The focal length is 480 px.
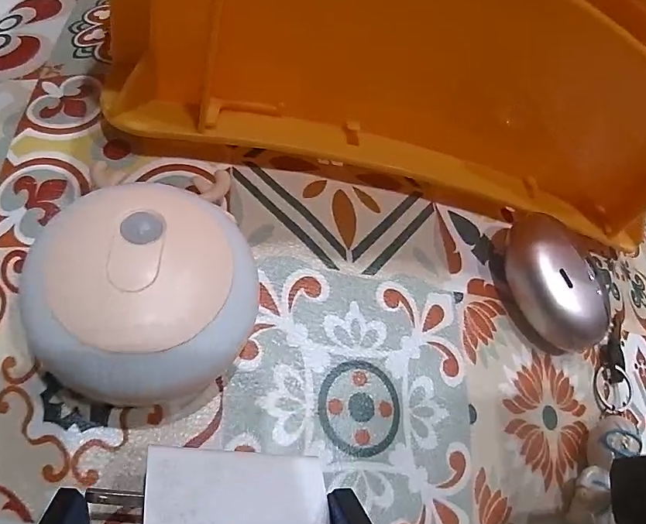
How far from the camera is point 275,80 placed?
0.173m

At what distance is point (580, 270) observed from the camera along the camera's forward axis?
0.615 feet

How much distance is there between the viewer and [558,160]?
0.209 meters

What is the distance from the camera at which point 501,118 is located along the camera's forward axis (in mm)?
189

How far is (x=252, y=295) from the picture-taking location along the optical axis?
0.446 ft

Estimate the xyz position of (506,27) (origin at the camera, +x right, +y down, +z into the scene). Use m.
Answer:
(0.067, -0.083, 0.143)

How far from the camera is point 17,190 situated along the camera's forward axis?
0.508ft

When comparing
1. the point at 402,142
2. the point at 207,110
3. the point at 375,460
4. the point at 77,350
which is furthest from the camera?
the point at 402,142

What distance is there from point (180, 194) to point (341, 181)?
8.3cm

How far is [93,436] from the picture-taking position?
0.122 m

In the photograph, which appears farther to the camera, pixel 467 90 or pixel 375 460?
pixel 467 90

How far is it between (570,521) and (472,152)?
16.3 centimetres

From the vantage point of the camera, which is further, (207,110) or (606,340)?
(606,340)

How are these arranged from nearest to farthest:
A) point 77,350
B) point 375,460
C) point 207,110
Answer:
point 77,350
point 375,460
point 207,110

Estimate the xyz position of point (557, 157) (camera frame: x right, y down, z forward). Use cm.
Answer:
(11.4, -5.5, 20.7)

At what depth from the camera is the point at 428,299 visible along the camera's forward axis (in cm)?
18.7

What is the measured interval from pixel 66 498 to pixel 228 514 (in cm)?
3.7

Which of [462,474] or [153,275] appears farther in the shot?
[462,474]

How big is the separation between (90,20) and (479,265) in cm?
23.7

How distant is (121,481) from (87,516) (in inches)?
1.05

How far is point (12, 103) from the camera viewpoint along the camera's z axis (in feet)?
0.584

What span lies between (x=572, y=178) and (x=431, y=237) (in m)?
0.091

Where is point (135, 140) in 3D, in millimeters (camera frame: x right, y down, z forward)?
(-74, -53, 183)
